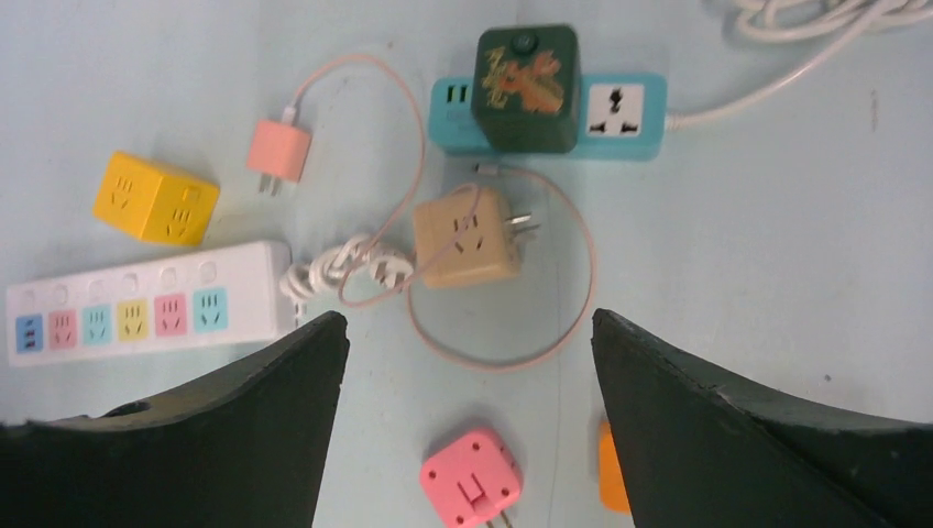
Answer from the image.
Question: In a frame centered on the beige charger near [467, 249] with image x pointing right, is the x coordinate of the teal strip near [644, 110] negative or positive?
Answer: positive

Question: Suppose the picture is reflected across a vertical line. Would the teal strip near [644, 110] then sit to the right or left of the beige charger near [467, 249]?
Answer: left

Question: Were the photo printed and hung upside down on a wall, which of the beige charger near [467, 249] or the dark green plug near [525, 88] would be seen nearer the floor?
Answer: the dark green plug

